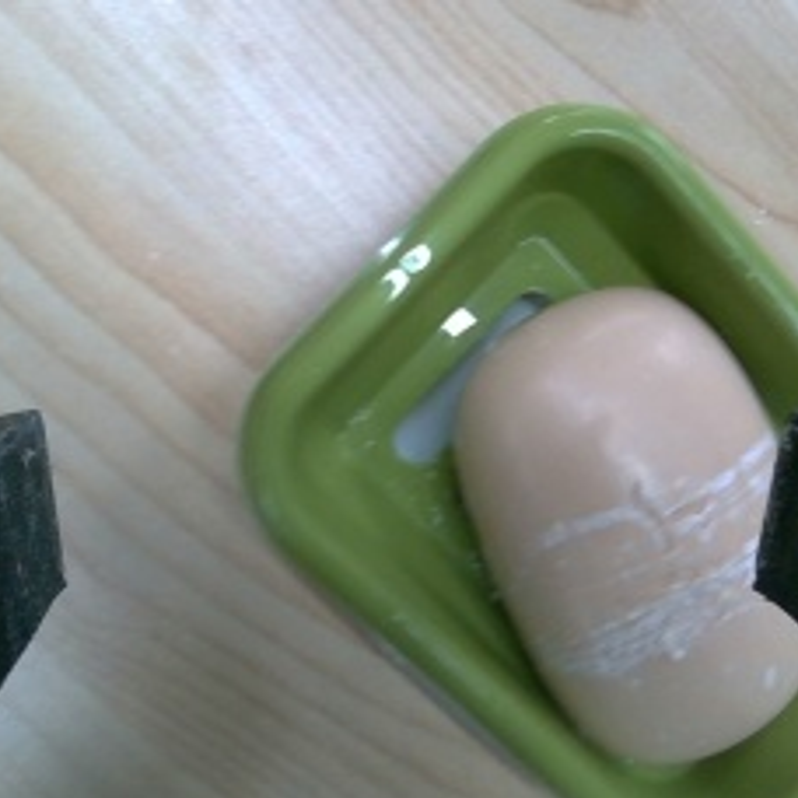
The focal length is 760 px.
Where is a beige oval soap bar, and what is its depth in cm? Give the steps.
Location: (610, 428)
Endpoints: (561, 306), (720, 751)
Size in pixels = sqrt((720 - 561)**2 + (751 - 306)**2) = 473 px
Real size ~ 8.7 cm
Distance from the camera = focal length * real size / size in pixels = 760 * 8.7 / 473 = 14.0 cm
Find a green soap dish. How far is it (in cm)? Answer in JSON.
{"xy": [575, 211], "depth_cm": 14.7}
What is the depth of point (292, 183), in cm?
15.2
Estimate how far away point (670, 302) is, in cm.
14.1
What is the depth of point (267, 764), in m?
0.16
